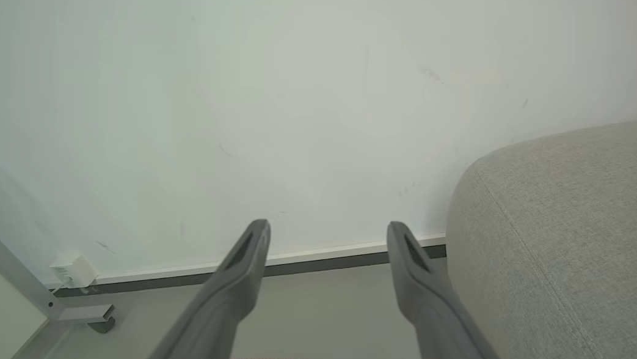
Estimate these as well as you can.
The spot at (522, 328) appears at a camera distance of 24.0 cm.
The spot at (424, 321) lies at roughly 7.0 cm from the camera.
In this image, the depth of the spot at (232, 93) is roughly 58.0 cm.
